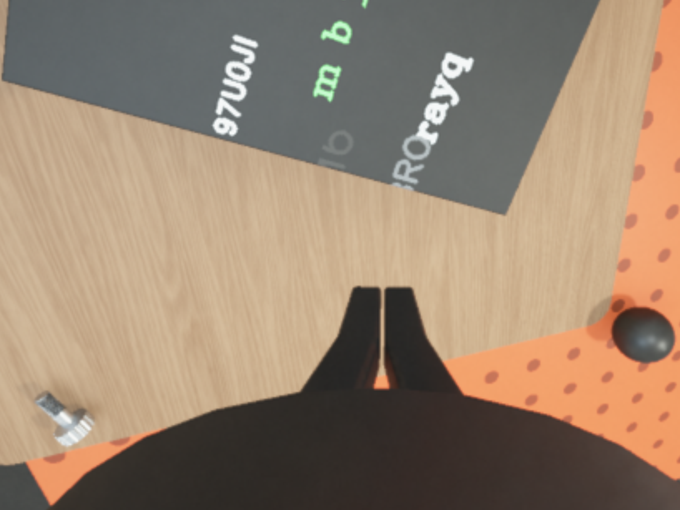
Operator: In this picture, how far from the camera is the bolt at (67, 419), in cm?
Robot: I'd say 28.1 cm.
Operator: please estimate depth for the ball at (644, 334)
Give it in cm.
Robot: Approximately 32.0 cm.
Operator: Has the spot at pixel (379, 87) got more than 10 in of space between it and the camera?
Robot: No.
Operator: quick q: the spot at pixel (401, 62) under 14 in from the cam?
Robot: Yes.
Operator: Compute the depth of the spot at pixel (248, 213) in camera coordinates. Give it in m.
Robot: It's roughly 0.261 m from the lens.
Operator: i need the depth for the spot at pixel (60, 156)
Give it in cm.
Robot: 23.1 cm, roughly.
